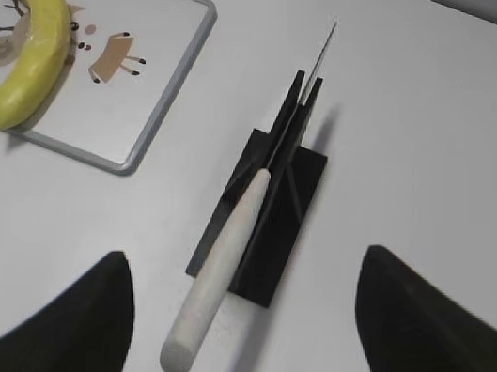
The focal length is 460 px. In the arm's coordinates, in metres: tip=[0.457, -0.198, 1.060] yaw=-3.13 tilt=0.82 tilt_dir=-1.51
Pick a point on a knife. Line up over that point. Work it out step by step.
Knife: pixel (218, 286)
Where the gripper would land: (261, 352)
Error right in the image: about -0.022 m
Error up in the image: about 0.025 m
Image right, in the arm's axes = (cos(yaw), sin(yaw)) = (cos(-3.13), sin(-3.13)) = (-1.000, -0.012)
Image up, in the arm's axes = (-sin(yaw), cos(yaw)) = (0.012, -1.000)
Move = error right * image right + error up * image up = -0.022 * (-1.000, -0.012) + 0.025 * (0.012, -1.000) = (0.022, -0.025) m
New position = tip + move = (0.457, -0.198) + (0.022, -0.025) = (0.479, -0.223) m
Distance to move = sqrt(0.022^2 + (-0.025)^2) = 0.033 m
Already lined up (within 0.02 m)? 0.033 >= 0.02, so no
